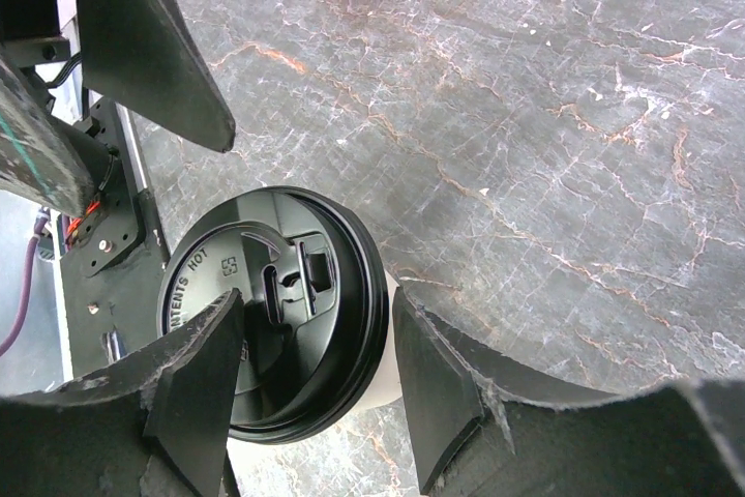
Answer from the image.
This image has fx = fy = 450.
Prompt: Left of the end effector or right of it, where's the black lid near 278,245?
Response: Left

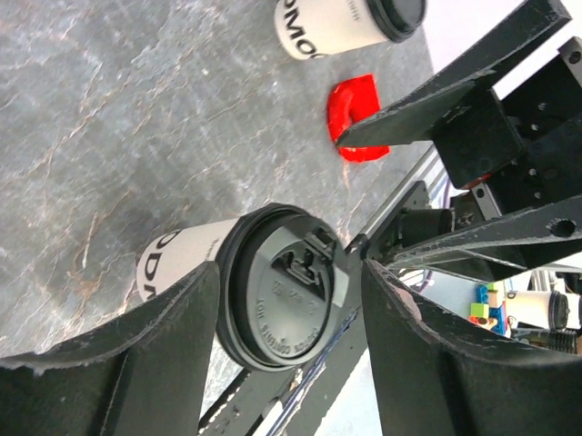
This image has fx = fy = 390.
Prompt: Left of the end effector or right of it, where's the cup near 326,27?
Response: Right

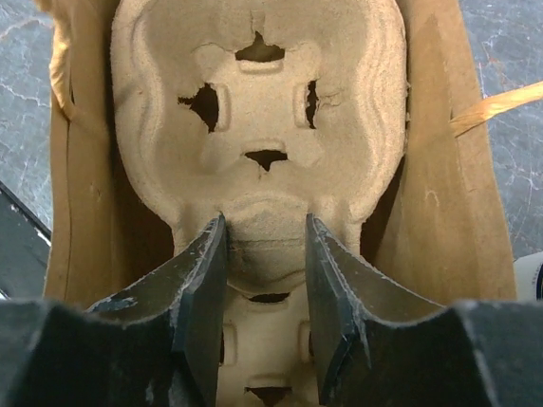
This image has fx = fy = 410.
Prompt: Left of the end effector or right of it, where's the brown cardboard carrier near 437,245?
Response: Right

